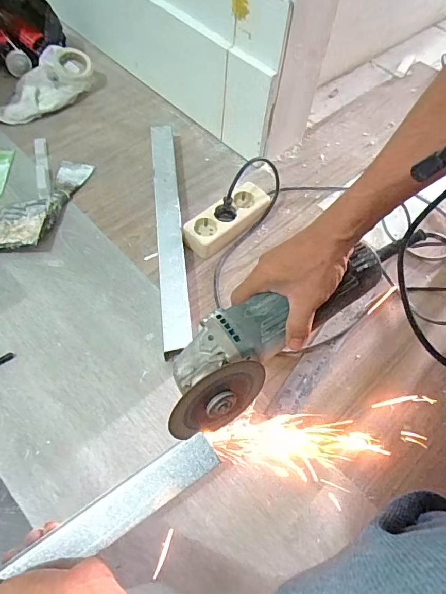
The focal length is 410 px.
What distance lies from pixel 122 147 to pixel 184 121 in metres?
0.14

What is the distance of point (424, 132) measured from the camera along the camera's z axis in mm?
335

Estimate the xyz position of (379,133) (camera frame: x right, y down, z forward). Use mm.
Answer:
(321, -336, 847)

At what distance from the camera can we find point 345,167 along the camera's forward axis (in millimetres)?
788

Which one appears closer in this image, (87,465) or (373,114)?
(87,465)

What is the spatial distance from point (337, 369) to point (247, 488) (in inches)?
7.89

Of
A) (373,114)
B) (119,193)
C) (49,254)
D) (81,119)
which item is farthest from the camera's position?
(373,114)

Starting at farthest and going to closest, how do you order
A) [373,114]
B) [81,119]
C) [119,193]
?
[373,114]
[81,119]
[119,193]

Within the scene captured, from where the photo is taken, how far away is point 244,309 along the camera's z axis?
0.40m

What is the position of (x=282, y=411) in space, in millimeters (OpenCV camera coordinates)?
(78, 149, 538)

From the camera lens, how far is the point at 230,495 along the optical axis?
0.49 metres

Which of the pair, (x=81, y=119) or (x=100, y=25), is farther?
(x=100, y=25)

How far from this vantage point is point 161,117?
81.2 centimetres

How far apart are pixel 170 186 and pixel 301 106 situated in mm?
280

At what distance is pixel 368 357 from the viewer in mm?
589

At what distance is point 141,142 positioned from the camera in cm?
77.6

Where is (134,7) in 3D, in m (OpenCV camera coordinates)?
(-0.171, -0.557, 0.794)

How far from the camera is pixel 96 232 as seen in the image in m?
0.67

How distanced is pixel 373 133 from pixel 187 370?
27.77 inches

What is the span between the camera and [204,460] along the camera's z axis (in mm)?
387

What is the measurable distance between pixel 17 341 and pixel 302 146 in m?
0.61

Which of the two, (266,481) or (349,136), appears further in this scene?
(349,136)

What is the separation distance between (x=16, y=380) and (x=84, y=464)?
0.14 metres
